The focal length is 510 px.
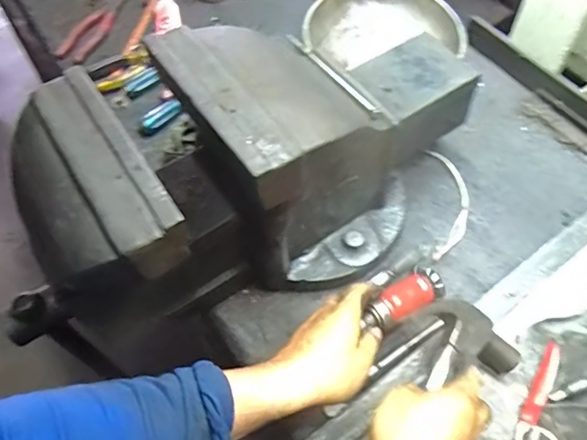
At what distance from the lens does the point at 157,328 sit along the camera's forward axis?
594 millimetres

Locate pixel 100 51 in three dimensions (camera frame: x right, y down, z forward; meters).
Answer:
(-0.336, -0.296, 0.895)

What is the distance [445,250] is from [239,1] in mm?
588

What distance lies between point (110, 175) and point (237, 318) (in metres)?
0.275

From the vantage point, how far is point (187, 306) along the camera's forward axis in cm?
58.6

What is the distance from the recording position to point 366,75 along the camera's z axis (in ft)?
1.969

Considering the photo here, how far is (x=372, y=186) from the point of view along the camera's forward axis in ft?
1.976

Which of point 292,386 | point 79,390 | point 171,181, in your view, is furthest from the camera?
point 171,181

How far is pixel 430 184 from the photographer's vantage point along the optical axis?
70.4cm

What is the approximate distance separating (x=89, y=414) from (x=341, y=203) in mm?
327

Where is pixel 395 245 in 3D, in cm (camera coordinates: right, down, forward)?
(13.0, 3.1, 64.9)

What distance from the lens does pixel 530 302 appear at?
0.580 meters

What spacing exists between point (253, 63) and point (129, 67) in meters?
0.431

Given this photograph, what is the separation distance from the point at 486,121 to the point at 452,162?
0.356 ft

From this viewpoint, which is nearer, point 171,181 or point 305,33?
point 171,181

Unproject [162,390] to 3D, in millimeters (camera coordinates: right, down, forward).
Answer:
(-101, 132, 410)

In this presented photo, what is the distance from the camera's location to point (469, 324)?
510mm

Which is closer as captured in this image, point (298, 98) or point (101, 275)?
point (101, 275)

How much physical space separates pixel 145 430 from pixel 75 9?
0.869 meters

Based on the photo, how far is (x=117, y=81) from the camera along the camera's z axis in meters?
0.813

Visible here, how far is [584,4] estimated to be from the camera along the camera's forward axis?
0.755 m

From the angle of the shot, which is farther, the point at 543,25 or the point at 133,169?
the point at 543,25

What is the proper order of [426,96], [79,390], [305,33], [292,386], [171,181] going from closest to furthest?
[79,390], [292,386], [171,181], [426,96], [305,33]
